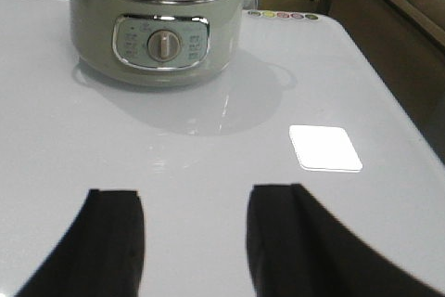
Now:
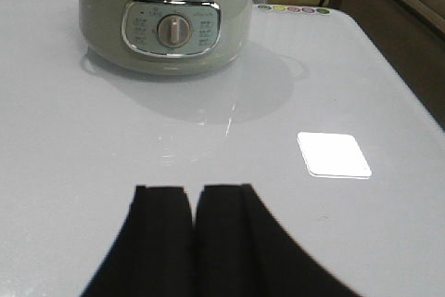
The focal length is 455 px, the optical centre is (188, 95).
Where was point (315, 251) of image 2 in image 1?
hidden
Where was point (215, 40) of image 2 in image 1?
[204, 53]
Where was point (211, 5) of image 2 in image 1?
[201, 20]
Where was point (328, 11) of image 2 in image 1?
[317, 17]
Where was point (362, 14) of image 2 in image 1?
[353, 13]
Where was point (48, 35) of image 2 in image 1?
[40, 45]
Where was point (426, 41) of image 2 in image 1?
[415, 42]
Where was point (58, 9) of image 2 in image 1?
[50, 17]
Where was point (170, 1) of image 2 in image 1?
[160, 17]
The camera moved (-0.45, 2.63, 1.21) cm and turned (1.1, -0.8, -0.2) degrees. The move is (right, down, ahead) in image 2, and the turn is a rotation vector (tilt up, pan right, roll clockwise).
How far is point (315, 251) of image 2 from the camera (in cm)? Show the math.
In image 1: hidden, so can't triangulate
Depth by eye ≈ 40.6 cm
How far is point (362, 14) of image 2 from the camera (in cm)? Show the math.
In image 1: (353, 13)
Lens distortion: small
Corrected for the turn = (353, 13) rotated by (-1.1, 0.8, 0.2) degrees = (360, 22)
Shift in y = 22 - 14 = 8 px, too small to triangulate
Depth by eye ≈ 157.4 cm
